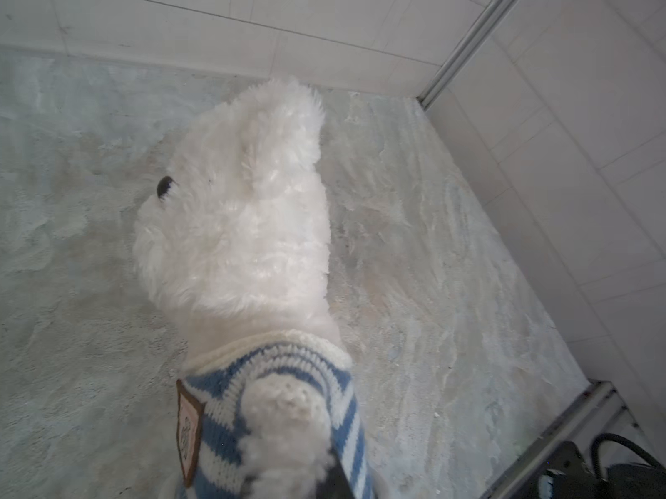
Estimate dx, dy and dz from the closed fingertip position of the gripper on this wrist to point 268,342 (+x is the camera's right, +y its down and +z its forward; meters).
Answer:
(-0.011, -0.023, 0.012)

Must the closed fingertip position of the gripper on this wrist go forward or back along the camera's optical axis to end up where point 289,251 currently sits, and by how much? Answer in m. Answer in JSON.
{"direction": "forward", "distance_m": 0.038}

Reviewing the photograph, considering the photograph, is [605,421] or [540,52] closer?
[605,421]

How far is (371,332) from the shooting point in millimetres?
406

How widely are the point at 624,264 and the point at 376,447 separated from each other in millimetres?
575

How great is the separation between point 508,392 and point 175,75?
729 mm

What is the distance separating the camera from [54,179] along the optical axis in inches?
11.23

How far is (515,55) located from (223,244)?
807 millimetres

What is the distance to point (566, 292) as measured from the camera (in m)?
0.660

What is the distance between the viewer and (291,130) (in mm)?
127

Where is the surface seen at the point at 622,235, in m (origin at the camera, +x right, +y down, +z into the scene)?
(0.517, -0.021, 0.592)

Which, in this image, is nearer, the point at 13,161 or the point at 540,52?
the point at 13,161

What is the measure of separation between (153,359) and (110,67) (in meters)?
0.409

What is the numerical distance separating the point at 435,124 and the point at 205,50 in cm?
61.5

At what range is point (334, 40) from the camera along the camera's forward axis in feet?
1.894

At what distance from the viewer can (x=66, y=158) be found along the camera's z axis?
0.301 metres

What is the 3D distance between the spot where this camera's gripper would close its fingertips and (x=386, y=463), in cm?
31.6

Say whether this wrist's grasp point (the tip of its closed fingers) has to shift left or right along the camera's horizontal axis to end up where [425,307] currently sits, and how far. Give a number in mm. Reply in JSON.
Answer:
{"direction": "right", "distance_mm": 160}

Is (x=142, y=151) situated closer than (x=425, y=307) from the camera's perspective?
Yes

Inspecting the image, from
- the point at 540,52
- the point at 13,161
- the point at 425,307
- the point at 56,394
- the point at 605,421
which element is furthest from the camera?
the point at 540,52

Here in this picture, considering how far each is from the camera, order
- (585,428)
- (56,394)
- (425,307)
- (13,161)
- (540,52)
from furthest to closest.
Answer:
(540,52) > (585,428) > (425,307) > (13,161) > (56,394)

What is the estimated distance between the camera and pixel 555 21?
631 mm

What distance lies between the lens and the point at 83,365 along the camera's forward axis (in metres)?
0.229

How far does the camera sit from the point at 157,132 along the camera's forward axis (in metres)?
0.378

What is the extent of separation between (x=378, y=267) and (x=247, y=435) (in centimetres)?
40.6

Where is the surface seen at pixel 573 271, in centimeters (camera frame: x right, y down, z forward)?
(48.4, 4.6, 64.8)

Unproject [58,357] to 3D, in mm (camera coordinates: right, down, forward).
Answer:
(-258, 94, 222)
